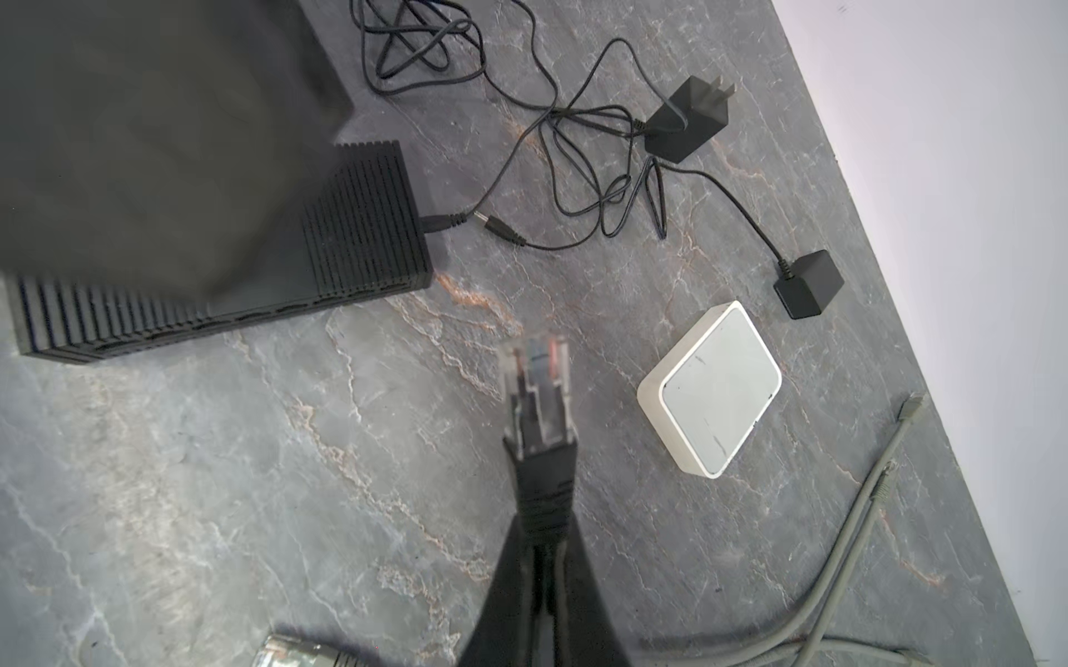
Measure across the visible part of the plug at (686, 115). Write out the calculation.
Physical size ≈ 3.9 cm
Opposite edges: (669, 98), (710, 137)
Size in pixels = sqrt((710 - 669)^2 + (137 - 98)^2) = 57 px
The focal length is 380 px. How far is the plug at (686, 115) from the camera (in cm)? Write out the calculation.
Distance = focal length * physical size / size in pixels = 380 * 3.9 / 57 = 26.0 cm
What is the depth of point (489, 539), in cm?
19.8
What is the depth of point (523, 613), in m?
0.06
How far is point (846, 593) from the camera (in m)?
0.30
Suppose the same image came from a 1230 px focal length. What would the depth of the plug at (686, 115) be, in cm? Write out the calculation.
Distance = focal length * physical size / size in pixels = 1230 * 3.9 / 57 = 84.2 cm
